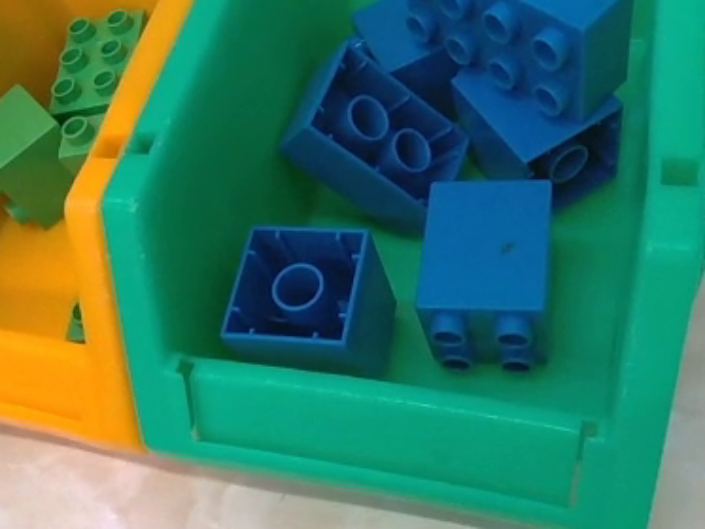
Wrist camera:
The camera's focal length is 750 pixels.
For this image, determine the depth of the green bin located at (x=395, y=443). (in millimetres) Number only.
158

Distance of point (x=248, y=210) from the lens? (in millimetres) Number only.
202

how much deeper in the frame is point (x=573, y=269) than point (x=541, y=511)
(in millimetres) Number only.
63

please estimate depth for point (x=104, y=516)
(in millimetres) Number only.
214

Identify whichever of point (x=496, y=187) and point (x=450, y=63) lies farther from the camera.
point (x=450, y=63)

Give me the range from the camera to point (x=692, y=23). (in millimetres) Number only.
157

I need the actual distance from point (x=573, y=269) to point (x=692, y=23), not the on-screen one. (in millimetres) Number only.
75

